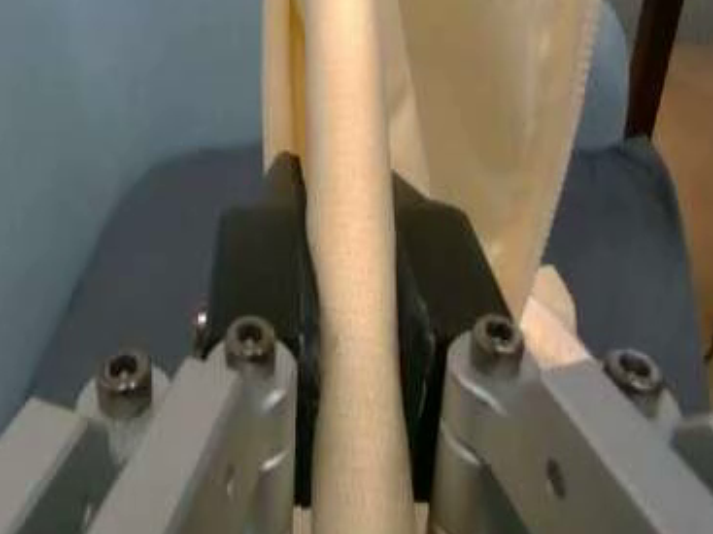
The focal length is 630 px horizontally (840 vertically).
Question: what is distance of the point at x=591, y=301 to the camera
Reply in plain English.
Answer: Somewhere near 61.0 centimetres.

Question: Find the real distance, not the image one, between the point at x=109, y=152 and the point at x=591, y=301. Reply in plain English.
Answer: Best guess: 55.3 centimetres.

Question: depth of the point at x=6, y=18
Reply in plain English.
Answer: The point at x=6, y=18 sits about 57.1 centimetres away.

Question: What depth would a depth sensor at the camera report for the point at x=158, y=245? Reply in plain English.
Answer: The depth is 70.6 centimetres.

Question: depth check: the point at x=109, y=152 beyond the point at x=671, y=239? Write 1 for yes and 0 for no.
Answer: 1

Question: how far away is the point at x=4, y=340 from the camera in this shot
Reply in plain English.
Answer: The depth is 59.6 centimetres.

